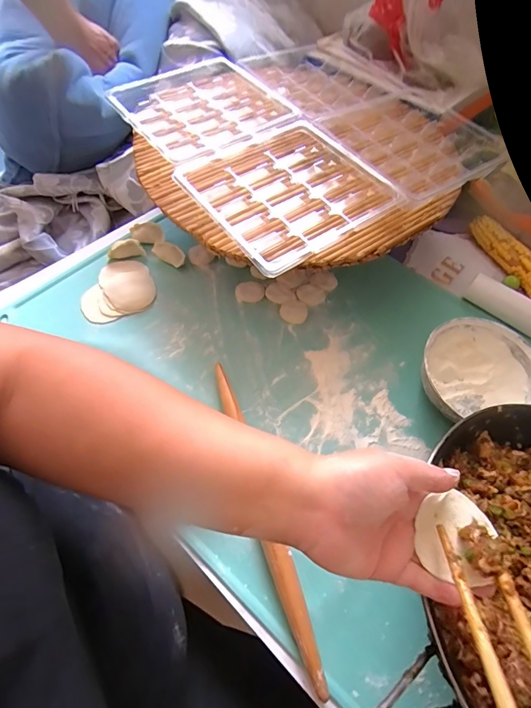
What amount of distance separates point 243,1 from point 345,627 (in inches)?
38.85

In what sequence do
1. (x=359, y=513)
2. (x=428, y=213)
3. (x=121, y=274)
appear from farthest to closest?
1. (x=121, y=274)
2. (x=428, y=213)
3. (x=359, y=513)

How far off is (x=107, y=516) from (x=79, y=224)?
57.5 centimetres

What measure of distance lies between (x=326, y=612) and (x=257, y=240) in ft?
1.287

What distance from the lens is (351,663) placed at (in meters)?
0.330

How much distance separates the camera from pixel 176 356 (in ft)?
1.569

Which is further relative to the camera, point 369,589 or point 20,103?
point 20,103

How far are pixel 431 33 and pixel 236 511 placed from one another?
840 mm

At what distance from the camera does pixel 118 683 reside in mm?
270

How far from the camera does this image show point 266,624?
34.1 centimetres

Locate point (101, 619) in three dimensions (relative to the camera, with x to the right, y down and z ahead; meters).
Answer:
(-0.122, 0.199, 0.275)

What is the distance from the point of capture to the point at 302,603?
1.094 feet

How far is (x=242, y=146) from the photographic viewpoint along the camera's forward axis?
487 mm

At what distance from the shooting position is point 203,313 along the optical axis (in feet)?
1.687

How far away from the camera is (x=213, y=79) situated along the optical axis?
592 millimetres

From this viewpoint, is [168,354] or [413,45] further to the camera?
[413,45]

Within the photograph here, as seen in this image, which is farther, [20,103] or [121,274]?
[20,103]

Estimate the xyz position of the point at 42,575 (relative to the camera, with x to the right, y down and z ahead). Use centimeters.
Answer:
(-11.7, 11.6, 19.2)

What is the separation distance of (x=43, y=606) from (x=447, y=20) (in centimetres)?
93.3

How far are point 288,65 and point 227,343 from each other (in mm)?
522

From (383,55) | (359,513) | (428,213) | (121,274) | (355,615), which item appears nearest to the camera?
(359,513)

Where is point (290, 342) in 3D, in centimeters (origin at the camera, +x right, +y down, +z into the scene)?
(3.5, -1.6, 49.9)

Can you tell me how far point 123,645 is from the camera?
281mm
